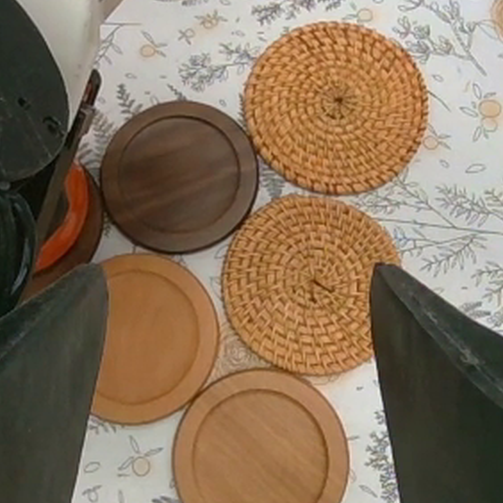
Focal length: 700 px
Does the orange-brown wood coaster located at 161,343 appear somewhere other than left of the photo's centre?
A. no
B. yes

A. no

Moving the orange-brown wood coaster located at 161,343 away from the photo's centre by pushing: which side is the pusher on, left or right?
A. right
B. left

A. right

